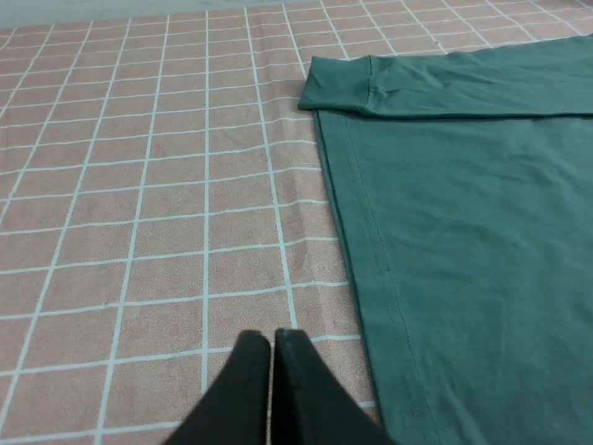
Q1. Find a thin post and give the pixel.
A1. Not in view.

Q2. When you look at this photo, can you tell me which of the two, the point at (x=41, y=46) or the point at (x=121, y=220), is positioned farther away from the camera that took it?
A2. point at (x=41, y=46)

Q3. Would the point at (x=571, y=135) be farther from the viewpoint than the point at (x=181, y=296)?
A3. Yes.

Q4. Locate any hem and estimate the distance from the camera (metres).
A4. (x=356, y=217), 0.363 metres

